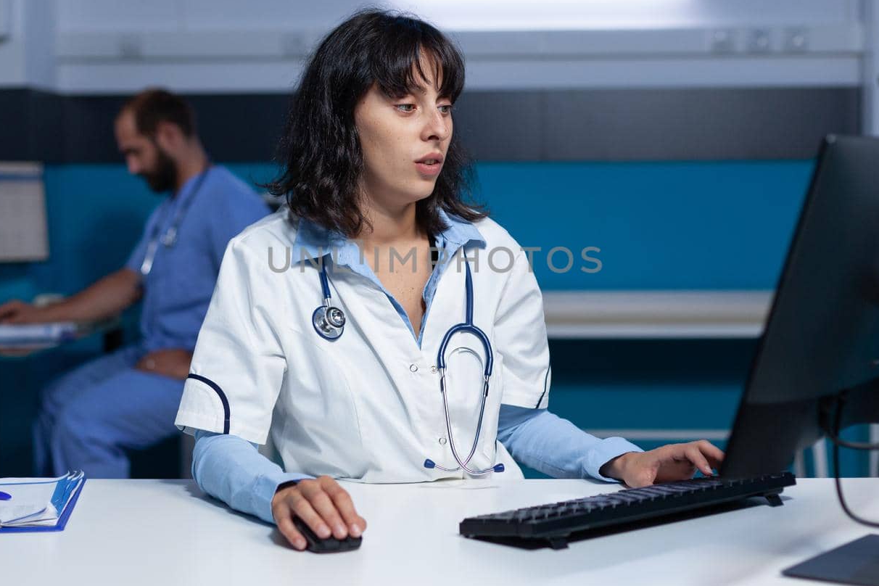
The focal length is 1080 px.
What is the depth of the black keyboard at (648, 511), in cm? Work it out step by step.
Endpoints: (463, 536), (795, 480)
Real size: about 32.9 cm
Size in the image = sqrt((795 - 463)^2 + (536 - 480)^2) = 337 px
Depth = focal length * real size / size in the image = 1080 * 32.9 / 337 = 105.4 cm
